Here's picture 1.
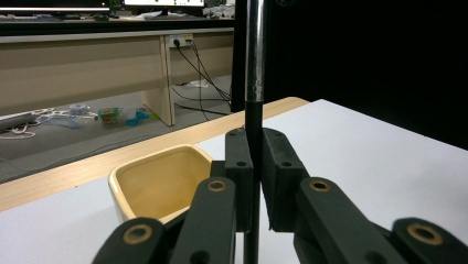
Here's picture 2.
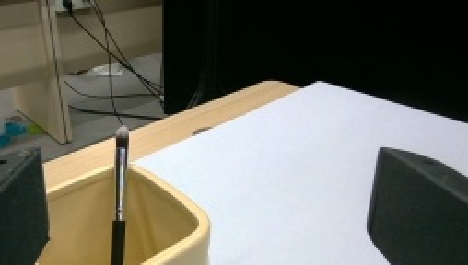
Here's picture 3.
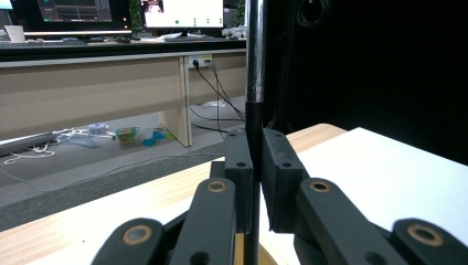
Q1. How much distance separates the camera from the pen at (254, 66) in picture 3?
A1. I'd say 4.0 inches.

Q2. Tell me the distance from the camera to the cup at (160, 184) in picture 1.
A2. Maybe 9.2 inches.

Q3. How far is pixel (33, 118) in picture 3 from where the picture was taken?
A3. It's about 47.9 inches away.

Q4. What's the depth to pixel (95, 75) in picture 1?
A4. I'd estimate 54.8 inches.

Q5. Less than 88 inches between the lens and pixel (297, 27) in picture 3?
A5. yes

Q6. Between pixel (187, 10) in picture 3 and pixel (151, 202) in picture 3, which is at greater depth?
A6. My answer is pixel (187, 10) in picture 3.

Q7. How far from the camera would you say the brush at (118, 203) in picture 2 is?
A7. The depth is 8.3 inches.

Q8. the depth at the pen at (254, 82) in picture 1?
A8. Roughly 4.0 inches from the viewpoint.

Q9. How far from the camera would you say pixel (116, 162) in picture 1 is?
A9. Roughly 16.5 inches.

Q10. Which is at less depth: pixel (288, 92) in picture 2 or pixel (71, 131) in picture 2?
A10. Pixel (288, 92) in picture 2 sits closer.

